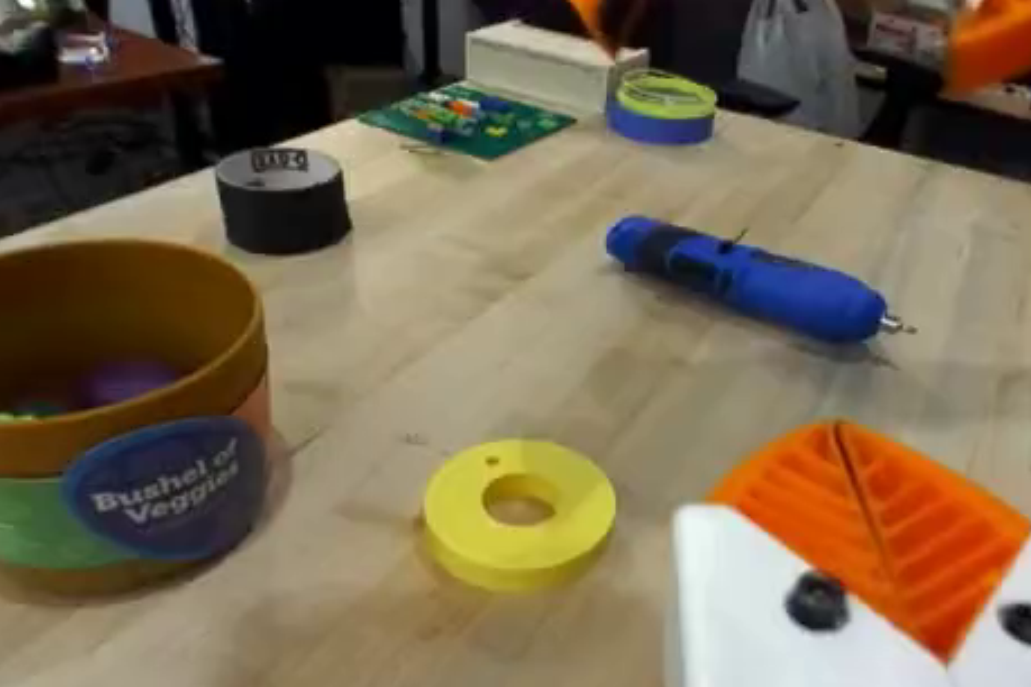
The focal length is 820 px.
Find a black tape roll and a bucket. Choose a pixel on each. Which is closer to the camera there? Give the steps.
Black tape roll: at (284, 196), depth: about 56.9 cm
Bucket: at (90, 420), depth: about 27.8 cm
Compare the depths: 27.8 < 56.9
Closer: bucket
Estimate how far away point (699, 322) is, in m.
0.571
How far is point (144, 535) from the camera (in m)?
0.319
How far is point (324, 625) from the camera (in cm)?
33.6
